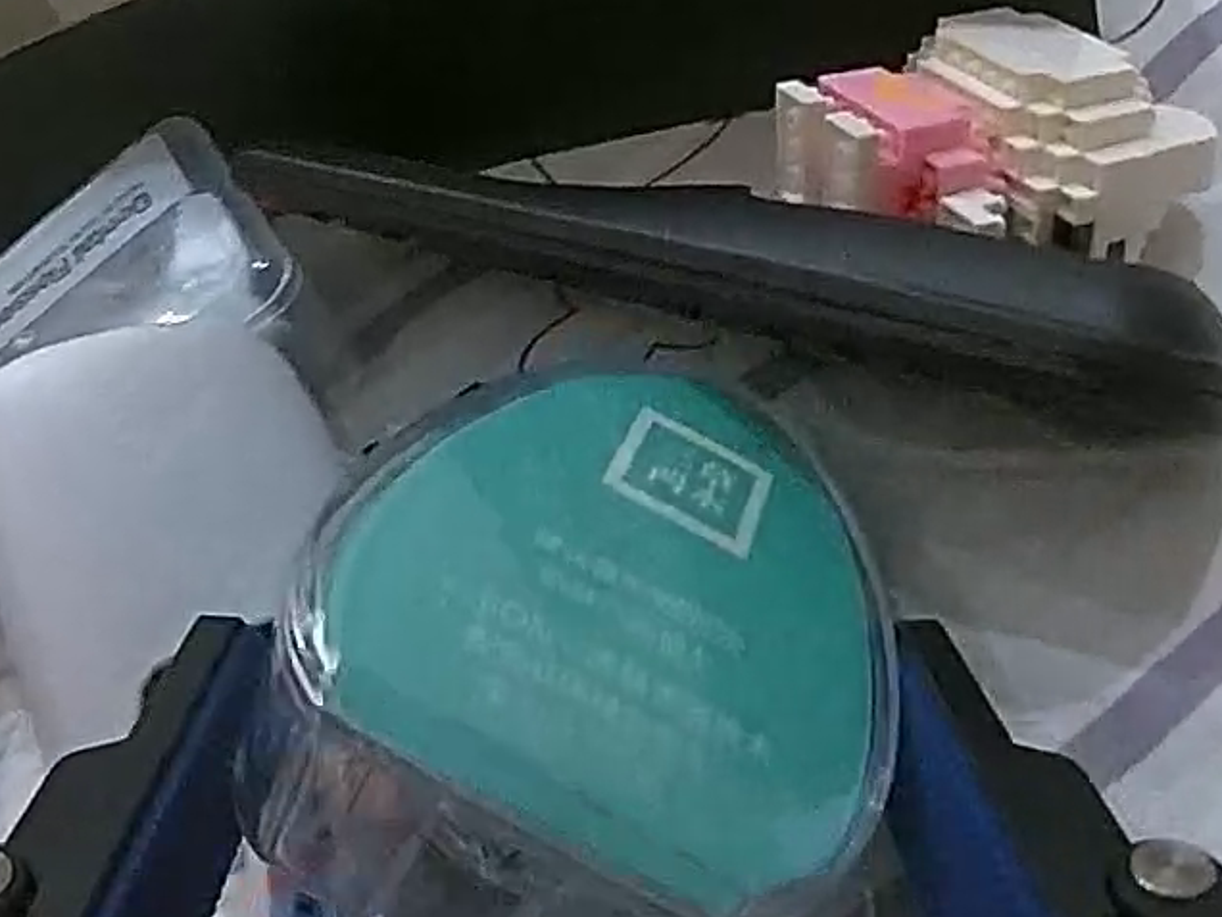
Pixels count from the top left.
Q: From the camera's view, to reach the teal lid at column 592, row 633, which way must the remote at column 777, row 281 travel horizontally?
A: left
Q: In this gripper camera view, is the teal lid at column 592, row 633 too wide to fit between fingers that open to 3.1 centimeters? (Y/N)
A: Y.
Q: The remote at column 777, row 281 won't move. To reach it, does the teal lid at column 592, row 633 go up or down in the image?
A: up
